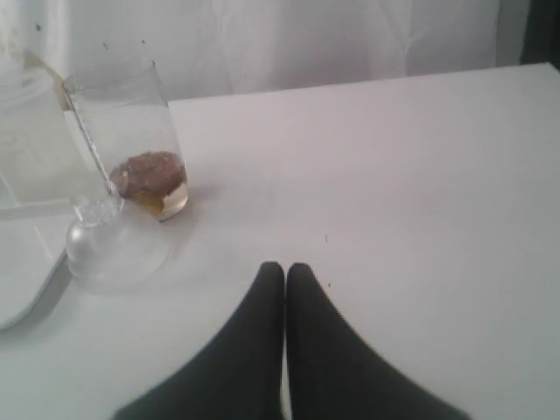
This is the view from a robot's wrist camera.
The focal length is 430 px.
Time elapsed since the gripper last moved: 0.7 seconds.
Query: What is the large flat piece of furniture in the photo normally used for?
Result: Placing objects on
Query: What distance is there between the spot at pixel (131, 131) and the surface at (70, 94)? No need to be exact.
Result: 60 mm or so.
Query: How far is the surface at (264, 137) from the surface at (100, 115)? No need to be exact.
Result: Roughly 271 mm in a straight line.
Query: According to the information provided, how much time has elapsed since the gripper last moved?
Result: 0.7 seconds
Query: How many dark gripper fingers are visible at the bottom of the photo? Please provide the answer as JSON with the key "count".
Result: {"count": 2}
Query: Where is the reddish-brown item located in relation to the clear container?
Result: The reddish-brown item is in the clear container.
